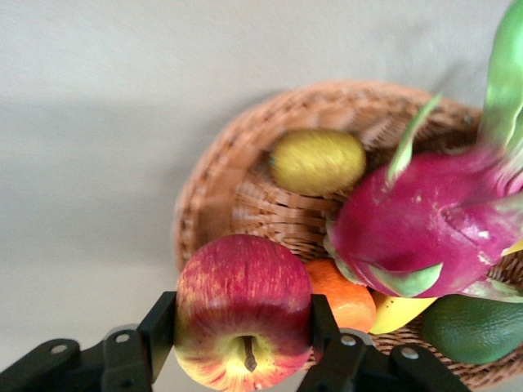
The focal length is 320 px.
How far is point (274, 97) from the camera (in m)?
0.258
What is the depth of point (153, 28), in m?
0.241
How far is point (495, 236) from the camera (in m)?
0.171
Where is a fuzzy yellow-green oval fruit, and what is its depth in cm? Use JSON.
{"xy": [315, 162], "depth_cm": 20.6}
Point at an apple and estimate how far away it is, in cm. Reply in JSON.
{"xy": [243, 334], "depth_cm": 13.1}
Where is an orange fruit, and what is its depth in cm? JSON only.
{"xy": [351, 302], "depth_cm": 24.0}
